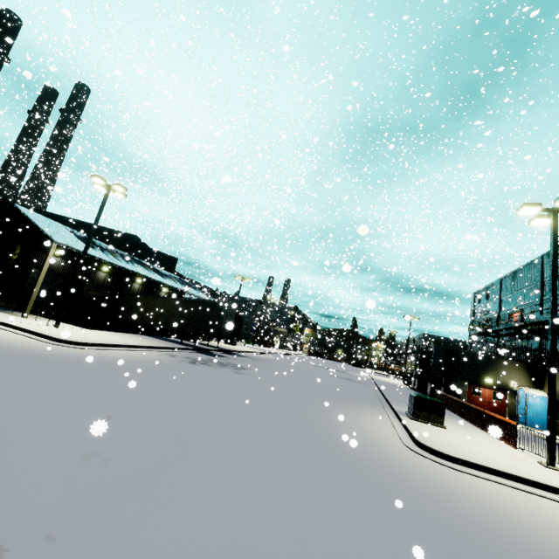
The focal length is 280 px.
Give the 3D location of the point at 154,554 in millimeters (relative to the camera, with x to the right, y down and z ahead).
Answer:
(-1350, 2958, 3010)

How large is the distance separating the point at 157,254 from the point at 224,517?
37213mm

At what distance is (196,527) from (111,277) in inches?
1288

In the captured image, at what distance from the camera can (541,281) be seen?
25.4 m

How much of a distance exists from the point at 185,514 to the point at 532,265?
35.6 meters

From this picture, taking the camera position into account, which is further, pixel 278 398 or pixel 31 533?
pixel 278 398

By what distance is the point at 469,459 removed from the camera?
8.34m

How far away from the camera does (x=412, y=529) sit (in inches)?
179

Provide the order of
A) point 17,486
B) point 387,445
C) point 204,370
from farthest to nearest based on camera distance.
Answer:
point 204,370
point 387,445
point 17,486

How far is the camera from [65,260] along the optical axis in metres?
26.0

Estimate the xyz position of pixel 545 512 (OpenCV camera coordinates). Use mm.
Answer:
(6167, 5397, 6480)

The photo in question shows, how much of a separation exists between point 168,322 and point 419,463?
21780mm

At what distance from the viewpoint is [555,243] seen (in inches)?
448

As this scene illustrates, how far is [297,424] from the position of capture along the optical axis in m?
9.12

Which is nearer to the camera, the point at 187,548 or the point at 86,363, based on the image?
the point at 187,548

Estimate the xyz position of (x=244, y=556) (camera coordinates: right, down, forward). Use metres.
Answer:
(-0.40, 3.21, 3.23)

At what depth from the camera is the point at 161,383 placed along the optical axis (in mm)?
10477

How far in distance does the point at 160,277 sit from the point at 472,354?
107ft

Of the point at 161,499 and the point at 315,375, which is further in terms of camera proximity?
the point at 315,375

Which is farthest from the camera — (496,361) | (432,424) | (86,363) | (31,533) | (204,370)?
(496,361)

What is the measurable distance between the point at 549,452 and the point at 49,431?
48.6ft

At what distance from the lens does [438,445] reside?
365 inches

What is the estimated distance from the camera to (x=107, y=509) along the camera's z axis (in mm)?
3492
